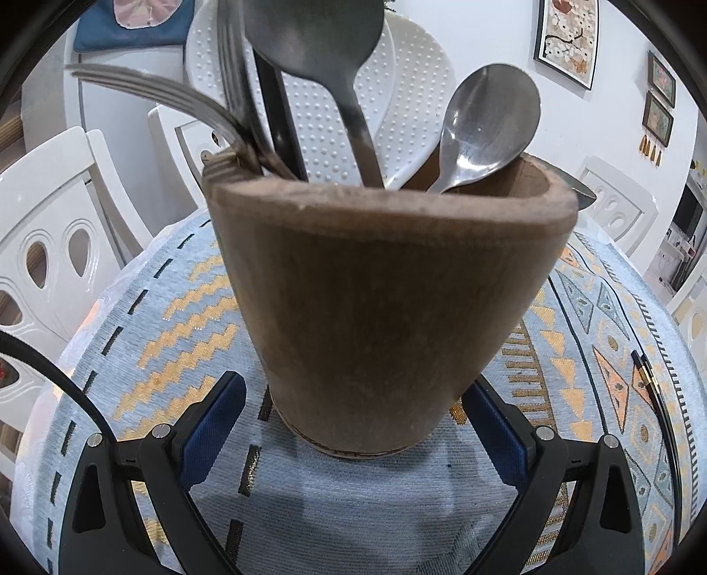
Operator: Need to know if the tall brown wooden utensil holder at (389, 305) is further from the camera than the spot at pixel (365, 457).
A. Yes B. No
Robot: B
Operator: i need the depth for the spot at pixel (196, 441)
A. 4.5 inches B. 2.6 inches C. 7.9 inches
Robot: B
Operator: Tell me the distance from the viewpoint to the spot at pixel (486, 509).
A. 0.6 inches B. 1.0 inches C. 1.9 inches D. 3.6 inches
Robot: D
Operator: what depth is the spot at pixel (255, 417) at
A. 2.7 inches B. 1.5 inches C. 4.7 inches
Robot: C
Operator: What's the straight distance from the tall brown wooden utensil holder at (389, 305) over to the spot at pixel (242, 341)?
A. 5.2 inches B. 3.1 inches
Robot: A
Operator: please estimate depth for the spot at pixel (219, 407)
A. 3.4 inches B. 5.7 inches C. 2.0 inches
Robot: A
